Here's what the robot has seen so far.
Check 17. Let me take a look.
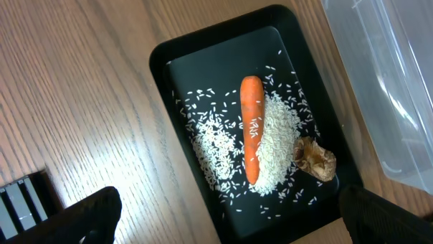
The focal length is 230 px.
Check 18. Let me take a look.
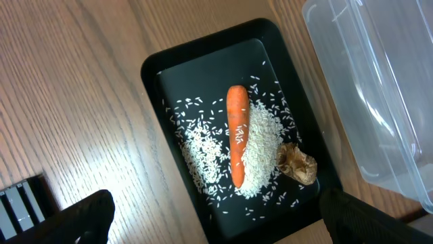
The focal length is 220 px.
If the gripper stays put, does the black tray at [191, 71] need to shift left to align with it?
nope
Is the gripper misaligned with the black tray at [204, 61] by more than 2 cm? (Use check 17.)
yep
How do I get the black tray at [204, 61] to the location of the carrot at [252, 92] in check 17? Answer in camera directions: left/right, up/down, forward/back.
right 6.1 cm; down 4.3 cm; back 1.8 cm
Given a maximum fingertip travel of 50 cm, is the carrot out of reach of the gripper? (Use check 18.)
nope
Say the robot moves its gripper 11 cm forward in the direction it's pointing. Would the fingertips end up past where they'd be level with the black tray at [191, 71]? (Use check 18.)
nope
